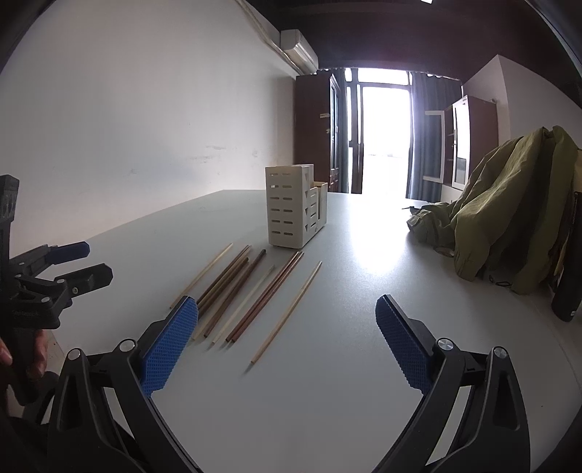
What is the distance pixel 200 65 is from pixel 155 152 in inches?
24.18

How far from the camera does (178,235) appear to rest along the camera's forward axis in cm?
54.2

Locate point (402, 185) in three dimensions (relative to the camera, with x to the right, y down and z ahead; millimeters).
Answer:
(1713, -831, 3069)

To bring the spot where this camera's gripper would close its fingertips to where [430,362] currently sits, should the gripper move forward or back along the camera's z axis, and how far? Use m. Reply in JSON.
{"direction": "back", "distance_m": 0.071}

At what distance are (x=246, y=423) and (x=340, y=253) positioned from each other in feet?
1.156

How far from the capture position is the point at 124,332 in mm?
205

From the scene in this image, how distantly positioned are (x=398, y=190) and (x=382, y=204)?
2676 millimetres

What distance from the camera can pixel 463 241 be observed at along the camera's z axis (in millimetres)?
315

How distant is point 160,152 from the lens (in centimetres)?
86.3

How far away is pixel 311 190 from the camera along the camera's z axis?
0.457 metres

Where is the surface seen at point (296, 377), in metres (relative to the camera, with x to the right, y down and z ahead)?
(0.005, 0.126, 0.177)

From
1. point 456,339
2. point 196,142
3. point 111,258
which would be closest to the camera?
point 456,339

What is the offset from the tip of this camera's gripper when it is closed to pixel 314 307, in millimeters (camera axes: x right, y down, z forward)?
(29, 52, 151)

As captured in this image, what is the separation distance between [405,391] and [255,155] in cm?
178.7

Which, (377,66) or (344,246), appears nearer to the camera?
(344,246)

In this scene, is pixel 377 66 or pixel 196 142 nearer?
pixel 196 142

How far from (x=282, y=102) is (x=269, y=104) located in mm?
299

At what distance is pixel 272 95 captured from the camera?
69.76 inches

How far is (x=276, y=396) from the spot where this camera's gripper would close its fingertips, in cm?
10.2

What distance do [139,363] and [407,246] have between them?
51.7cm

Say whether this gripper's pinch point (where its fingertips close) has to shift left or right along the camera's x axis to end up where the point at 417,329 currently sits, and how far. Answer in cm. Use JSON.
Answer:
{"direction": "right", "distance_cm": 4.9}

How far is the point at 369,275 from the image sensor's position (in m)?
0.350

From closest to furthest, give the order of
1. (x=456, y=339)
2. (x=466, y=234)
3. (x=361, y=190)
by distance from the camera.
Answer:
(x=456, y=339) → (x=466, y=234) → (x=361, y=190)

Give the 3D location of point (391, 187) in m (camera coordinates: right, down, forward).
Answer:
(1.555, -0.799, 3.168)

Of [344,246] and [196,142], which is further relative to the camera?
[196,142]

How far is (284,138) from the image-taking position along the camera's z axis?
2157mm

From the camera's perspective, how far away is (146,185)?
824 mm
